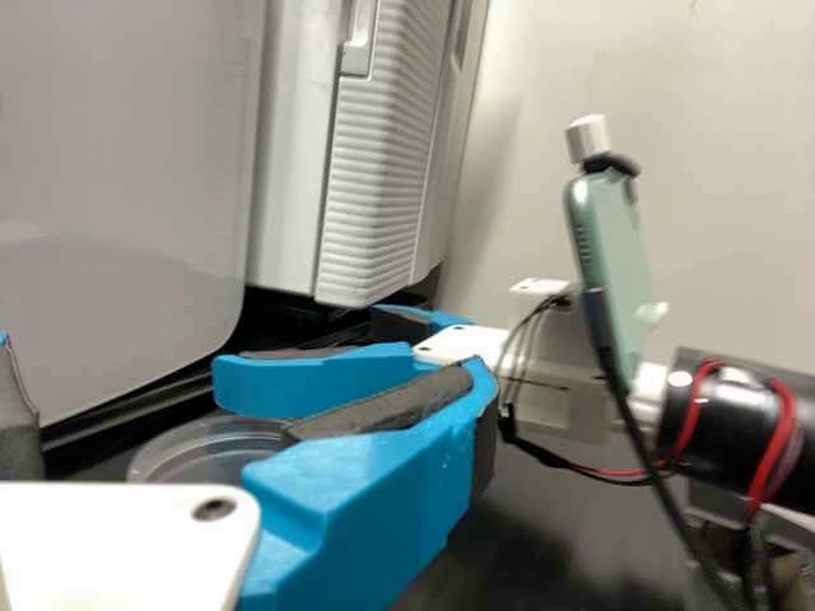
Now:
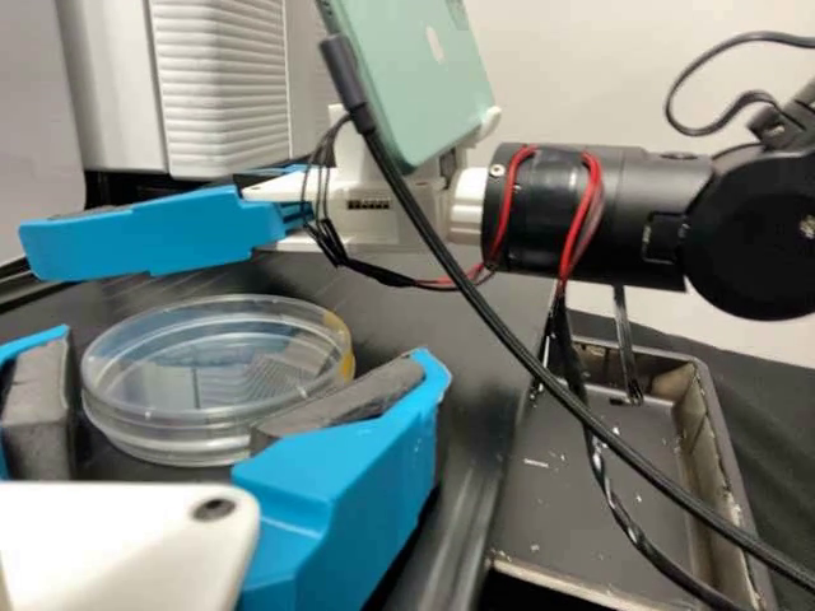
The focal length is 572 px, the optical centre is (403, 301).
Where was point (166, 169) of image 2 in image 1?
[311, 294]
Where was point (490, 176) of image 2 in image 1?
[673, 382]
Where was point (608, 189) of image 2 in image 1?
[804, 422]
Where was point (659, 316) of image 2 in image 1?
hidden
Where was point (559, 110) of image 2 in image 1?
[666, 268]
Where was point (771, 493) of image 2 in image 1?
out of view
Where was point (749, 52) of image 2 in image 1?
out of view
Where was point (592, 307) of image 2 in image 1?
hidden
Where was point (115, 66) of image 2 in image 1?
[288, 202]
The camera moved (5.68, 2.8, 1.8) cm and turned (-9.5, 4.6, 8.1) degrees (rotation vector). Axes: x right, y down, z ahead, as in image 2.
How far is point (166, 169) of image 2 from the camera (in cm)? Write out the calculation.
Same point in image 1: (311, 294)
Lens distortion: small
With the camera's turn undone = (311, 294) rotated by (9.5, -4.6, -8.1) degrees = (255, 214)
Disparity in x = 255 − 166 = 89 px
Pixels from centre = 255 − 403 = -148 px
Depth = (focal length × move right − pixels from centre × move ahead) / disparity = (572 × 5.68 − (-148) × 1.8) / 89 = (3248.96 − (-266.4)) / 89 = 3515.36 / 89 = 39.5 cm
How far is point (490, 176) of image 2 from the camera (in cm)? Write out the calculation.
Same point in image 1: (673, 382)
Lens distortion: small
With the camera's turn undone = (673, 382) rotated by (9.5, -4.6, -8.1) degrees = (620, 252)
Disparity in x = 620 − 490 = 130 px
Pixels from centre = 620 − 403 = 217 px
Depth = (focal length × move right − pixels from centre × move ahead) / disparity = (572 × 5.68 − 217 × 1.8) / 130 = (3248.96 − 390.6) / 130 = 2858.36 / 130 = 22.0 cm
